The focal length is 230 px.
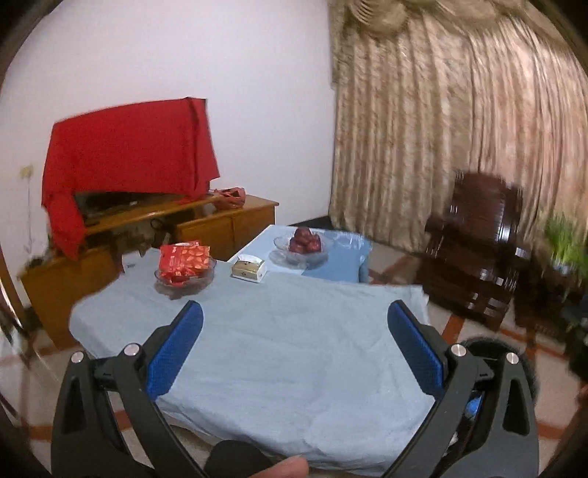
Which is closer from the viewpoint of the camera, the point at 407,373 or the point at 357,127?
the point at 407,373

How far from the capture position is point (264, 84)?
1.79 metres

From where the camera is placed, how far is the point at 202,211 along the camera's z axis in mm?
1571

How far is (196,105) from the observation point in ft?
3.93

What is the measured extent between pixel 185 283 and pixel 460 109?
2.50 metres

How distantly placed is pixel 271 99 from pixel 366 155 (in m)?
1.24

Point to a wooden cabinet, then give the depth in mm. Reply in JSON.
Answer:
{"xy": [221, 224], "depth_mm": 1519}

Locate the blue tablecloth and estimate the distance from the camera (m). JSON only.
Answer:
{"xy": [287, 360], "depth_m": 0.515}

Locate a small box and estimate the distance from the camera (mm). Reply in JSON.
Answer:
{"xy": [248, 270], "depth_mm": 848}

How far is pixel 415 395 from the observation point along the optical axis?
1.233 feet

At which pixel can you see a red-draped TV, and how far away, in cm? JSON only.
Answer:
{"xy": [129, 147], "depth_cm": 102.5}

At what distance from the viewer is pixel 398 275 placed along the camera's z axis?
182.9cm

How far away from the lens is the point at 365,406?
376 mm

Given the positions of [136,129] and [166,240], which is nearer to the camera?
[136,129]

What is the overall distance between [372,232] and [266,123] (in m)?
1.70

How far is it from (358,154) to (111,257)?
261.7cm

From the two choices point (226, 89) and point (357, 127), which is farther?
point (357, 127)

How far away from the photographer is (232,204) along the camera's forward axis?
160.9 cm

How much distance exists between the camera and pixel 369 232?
263.3 centimetres

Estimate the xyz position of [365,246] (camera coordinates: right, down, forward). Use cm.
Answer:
(41.4, 2.8, 130.8)

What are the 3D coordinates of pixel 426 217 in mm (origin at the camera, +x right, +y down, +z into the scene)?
(1380, -253, 2087)
